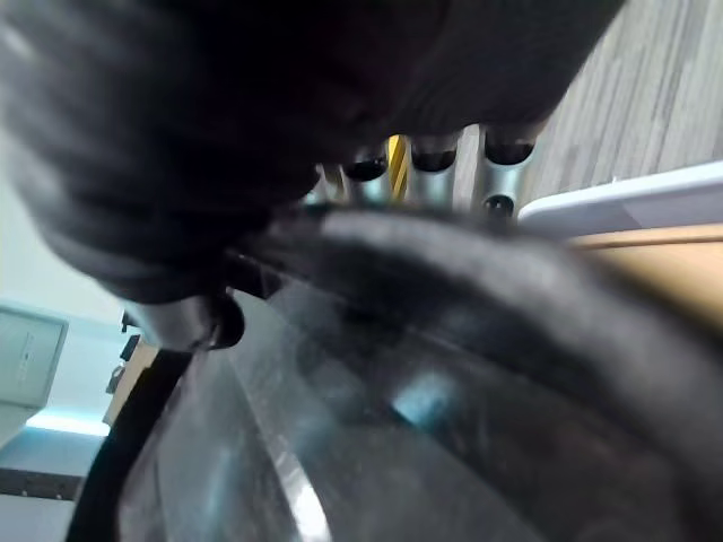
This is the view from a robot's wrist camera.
1. is the surface at (656, 429) nearer to camera compared to the surface at (687, 86)
Yes.
2. How far does the surface at (652, 53) lie from the point of view of this shot? Answer in cm. Reply in plain English.
The camera sees the surface at (652, 53) at a depth of 82.5 centimetres.
3. Depth reading at the surface at (264, 315)? Answer in cm. Reply in plain English.
The range from the camera to the surface at (264, 315) is 11.0 centimetres.
